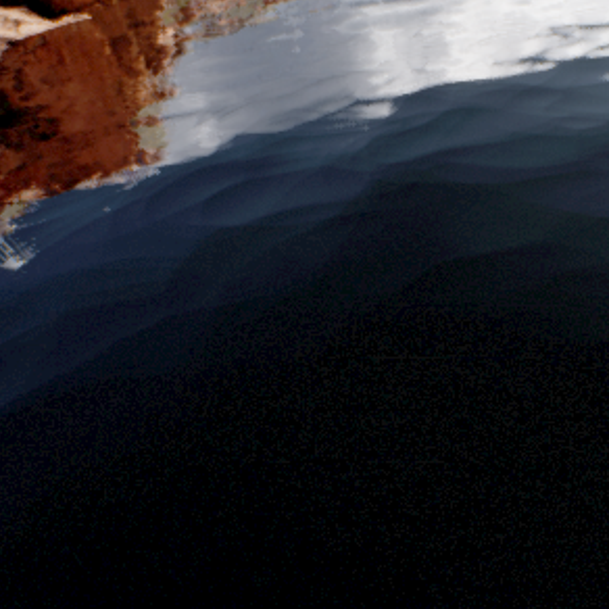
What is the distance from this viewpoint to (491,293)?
14150mm

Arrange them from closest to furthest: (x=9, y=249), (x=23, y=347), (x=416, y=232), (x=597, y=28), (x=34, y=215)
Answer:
(x=23, y=347) → (x=416, y=232) → (x=9, y=249) → (x=34, y=215) → (x=597, y=28)

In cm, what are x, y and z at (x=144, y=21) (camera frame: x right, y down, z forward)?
(-1202, -2169, 5155)

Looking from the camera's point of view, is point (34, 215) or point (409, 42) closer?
point (34, 215)

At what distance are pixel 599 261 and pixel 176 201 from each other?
12.9 metres

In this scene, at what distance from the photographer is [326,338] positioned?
13931 mm

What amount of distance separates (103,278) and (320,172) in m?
7.44

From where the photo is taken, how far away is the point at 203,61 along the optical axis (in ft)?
122

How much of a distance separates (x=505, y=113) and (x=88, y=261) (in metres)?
14.8

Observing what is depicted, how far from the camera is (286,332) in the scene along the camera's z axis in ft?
47.1

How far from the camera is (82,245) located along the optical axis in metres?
19.8

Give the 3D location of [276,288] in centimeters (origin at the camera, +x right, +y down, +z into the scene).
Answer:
(-60, -40, 1589)

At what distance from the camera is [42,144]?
28507 mm

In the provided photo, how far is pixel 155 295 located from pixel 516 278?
8533 millimetres

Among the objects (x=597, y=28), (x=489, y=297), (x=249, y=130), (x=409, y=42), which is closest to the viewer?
(x=489, y=297)

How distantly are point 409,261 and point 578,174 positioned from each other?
6.34 metres

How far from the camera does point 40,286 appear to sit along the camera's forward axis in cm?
1809

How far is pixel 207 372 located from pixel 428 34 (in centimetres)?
2795

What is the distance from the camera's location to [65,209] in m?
22.2

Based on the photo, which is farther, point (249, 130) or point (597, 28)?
point (597, 28)

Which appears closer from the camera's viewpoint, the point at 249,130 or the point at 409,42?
the point at 249,130

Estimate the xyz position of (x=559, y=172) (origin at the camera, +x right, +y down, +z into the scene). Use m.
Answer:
(7.42, -3.84, 18.35)

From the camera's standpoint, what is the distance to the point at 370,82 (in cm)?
2890
